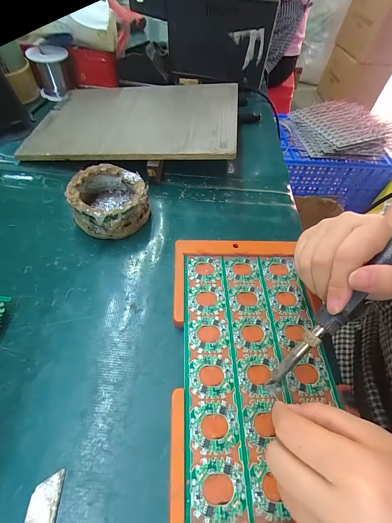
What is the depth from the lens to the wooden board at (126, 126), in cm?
38.5
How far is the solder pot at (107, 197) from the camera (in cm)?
29.4
